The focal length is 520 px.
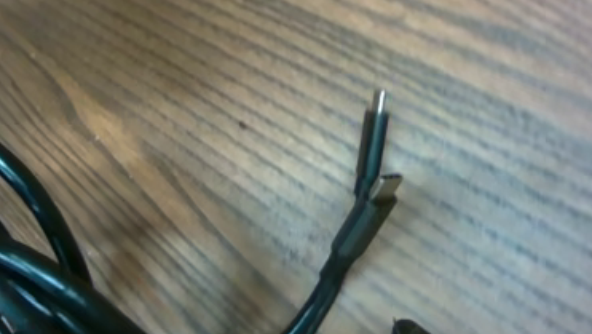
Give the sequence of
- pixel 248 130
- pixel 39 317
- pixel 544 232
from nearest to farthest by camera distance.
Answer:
pixel 39 317, pixel 544 232, pixel 248 130

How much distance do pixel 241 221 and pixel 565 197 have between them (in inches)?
4.45

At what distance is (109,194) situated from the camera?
0.21 m

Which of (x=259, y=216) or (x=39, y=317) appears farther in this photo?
(x=259, y=216)

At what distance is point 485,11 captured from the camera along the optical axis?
0.653 feet

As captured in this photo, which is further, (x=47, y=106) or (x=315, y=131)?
(x=47, y=106)

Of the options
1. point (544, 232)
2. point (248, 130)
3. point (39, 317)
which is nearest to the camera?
point (39, 317)

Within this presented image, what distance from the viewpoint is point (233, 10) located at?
0.22 m

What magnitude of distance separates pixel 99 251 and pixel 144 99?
0.219 feet

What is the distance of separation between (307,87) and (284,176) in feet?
0.12

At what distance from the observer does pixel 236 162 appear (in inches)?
8.07

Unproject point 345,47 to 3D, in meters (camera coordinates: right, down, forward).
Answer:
(0.019, -0.047, 0.205)

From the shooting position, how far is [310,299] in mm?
190

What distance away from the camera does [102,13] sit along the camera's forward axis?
22.6 centimetres

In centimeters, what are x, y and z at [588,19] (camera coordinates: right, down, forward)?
(10.2, -5.2, 19.3)

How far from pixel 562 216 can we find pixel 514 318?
1.49 inches

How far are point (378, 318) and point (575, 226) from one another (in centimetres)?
7.2

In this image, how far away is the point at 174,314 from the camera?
0.654 feet

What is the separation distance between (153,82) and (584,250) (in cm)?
17.1

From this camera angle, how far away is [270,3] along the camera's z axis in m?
0.21

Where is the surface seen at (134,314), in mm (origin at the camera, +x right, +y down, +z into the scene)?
(-65, 59, 202)

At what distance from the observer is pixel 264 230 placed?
0.20m

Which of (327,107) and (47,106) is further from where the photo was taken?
(47,106)
